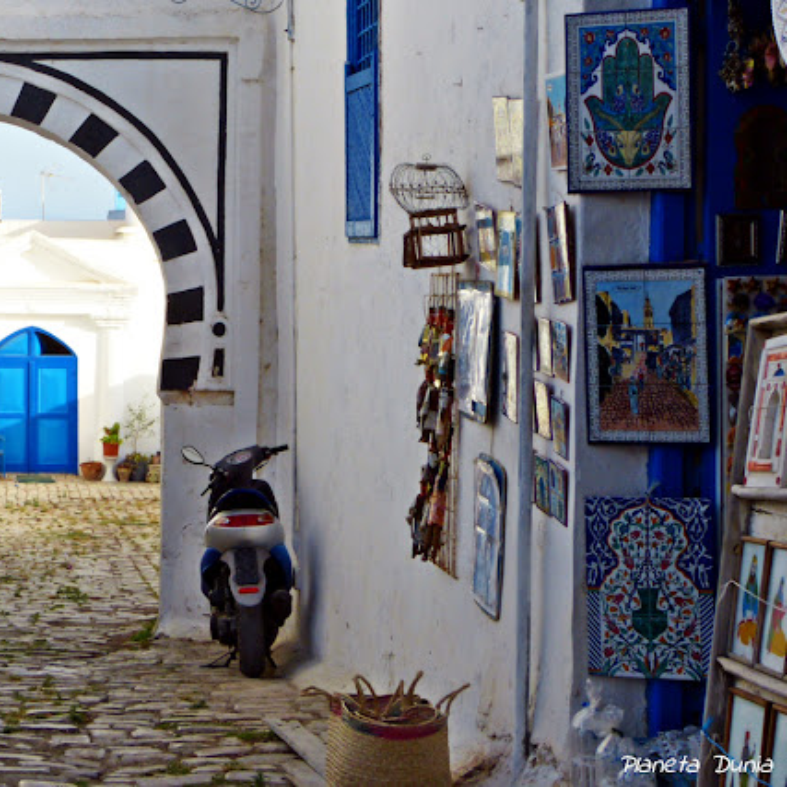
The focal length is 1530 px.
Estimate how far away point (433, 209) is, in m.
5.293
